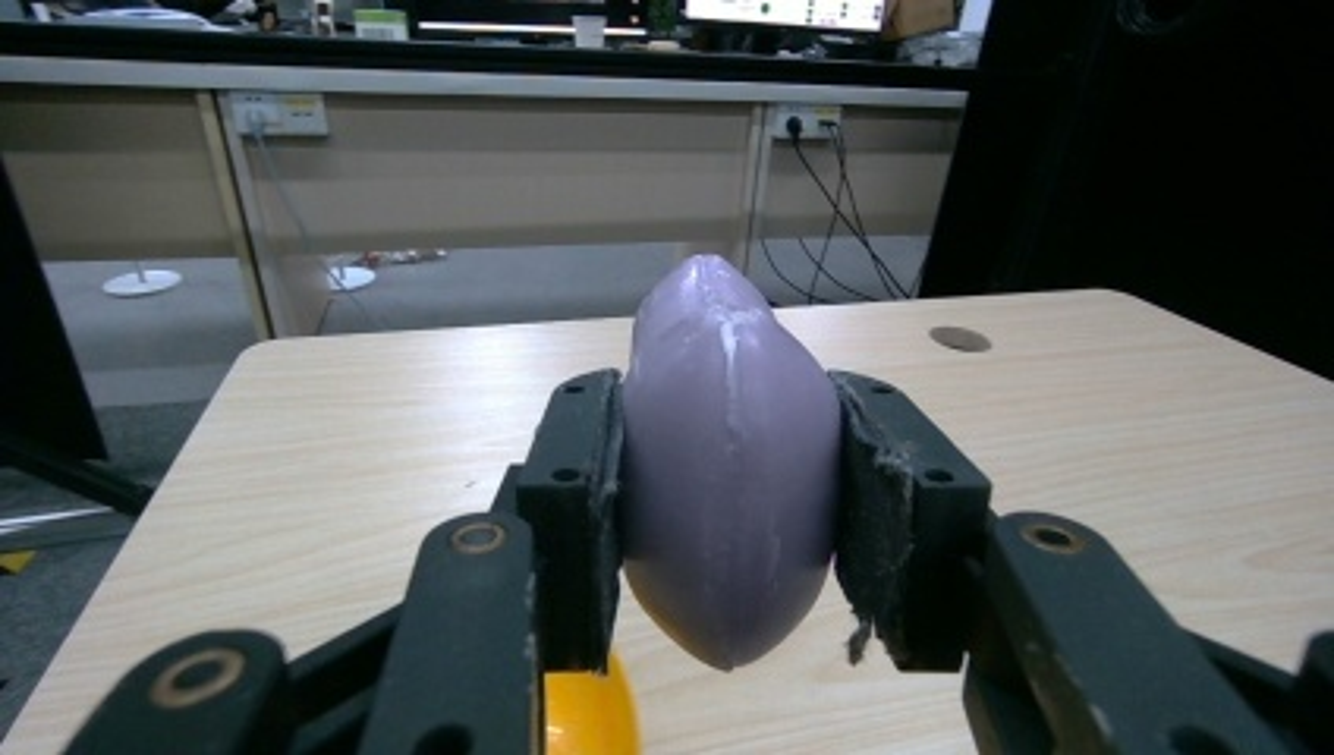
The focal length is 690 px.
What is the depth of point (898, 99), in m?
1.32
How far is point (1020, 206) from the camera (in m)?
1.34
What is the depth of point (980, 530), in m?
0.07
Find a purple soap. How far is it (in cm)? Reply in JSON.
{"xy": [728, 391], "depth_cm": 8.1}
